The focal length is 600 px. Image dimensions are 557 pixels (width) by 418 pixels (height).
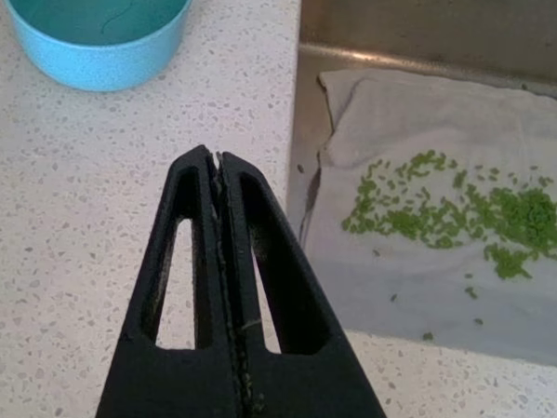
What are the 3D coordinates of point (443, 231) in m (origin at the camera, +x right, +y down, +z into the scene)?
(0.149, 0.021, 0.604)

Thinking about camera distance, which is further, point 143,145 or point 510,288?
point 510,288

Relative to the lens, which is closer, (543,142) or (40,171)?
(40,171)

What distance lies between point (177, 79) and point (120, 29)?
53mm

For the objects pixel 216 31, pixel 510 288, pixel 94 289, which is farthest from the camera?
pixel 510 288

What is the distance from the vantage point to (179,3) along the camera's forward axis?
36.9 centimetres

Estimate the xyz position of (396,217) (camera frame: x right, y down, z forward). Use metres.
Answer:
(0.107, 0.008, 0.603)

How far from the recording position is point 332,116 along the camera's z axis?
0.656 metres

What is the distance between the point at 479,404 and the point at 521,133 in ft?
1.379

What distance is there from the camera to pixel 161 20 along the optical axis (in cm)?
37.8

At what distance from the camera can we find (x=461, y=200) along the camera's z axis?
0.624m

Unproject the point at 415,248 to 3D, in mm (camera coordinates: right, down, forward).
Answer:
(121, 36, 590)

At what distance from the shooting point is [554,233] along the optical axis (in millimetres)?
637

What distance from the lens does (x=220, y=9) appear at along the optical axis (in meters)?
0.401

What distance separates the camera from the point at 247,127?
362 millimetres

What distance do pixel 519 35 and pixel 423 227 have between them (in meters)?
0.235

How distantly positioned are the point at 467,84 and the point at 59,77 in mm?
496

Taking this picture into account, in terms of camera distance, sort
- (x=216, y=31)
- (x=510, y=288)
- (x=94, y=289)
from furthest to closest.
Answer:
(x=510, y=288) > (x=216, y=31) > (x=94, y=289)

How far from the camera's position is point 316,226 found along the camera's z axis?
1.926ft

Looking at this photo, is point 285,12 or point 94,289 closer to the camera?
point 94,289

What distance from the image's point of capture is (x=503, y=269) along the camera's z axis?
0.603 metres

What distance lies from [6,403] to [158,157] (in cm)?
15.5

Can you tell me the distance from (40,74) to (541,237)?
49.4 centimetres
